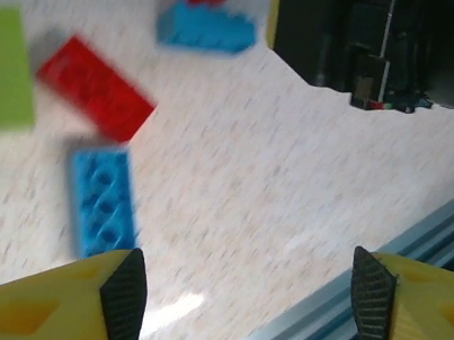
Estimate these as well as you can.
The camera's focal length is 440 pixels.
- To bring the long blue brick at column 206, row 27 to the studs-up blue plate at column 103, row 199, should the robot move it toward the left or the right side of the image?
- Left
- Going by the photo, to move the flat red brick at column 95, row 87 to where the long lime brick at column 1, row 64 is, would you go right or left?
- Left
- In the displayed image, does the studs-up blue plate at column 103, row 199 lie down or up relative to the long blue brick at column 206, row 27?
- Down
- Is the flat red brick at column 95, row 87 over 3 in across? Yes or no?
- No
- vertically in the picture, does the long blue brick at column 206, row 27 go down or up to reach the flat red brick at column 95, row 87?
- Down
